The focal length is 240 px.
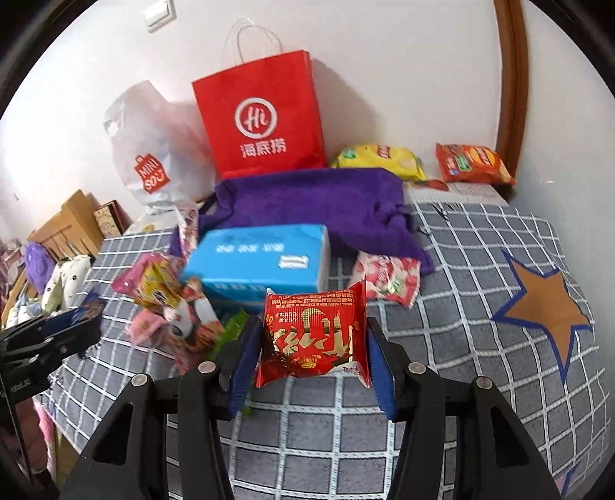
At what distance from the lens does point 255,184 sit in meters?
0.452

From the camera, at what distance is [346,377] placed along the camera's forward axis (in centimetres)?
18.5

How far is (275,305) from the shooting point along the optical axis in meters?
0.112

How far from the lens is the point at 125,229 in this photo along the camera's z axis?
719 millimetres

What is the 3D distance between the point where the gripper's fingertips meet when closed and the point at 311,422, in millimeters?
95

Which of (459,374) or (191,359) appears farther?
(191,359)

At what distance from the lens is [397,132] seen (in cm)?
45.9

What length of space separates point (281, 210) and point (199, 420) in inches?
14.25

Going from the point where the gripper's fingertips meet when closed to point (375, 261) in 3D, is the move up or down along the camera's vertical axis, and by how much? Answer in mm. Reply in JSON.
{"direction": "up", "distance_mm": 37}

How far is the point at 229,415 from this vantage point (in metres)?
0.060

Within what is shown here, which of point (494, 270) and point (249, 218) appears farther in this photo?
point (249, 218)

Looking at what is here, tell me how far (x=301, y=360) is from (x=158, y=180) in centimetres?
53.0

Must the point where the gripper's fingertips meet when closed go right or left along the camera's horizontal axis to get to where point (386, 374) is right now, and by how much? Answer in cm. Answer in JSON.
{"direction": "right", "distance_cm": 2.5}

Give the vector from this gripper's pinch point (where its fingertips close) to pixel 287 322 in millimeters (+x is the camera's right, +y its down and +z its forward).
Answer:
(-13, -9, -24)

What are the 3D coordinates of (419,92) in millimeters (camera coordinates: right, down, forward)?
(232, -369, 379)

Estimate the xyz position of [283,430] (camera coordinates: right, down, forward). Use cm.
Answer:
(-2.3, 13.5, 15.6)

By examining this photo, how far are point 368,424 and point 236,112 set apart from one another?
0.501m

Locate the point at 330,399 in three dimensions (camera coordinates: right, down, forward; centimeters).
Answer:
(1.5, 11.1, 17.1)

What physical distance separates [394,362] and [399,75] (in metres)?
0.537

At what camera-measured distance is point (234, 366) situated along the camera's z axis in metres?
0.074

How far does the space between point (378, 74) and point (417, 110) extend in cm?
11.7

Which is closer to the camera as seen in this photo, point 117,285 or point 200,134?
point 117,285

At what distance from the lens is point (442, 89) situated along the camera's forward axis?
0.359 m

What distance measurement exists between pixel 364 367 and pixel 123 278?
32.0 centimetres

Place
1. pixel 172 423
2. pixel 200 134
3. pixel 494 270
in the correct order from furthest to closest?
pixel 200 134
pixel 494 270
pixel 172 423

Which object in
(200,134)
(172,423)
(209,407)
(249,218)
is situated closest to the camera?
(209,407)

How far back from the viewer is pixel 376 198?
36.7cm
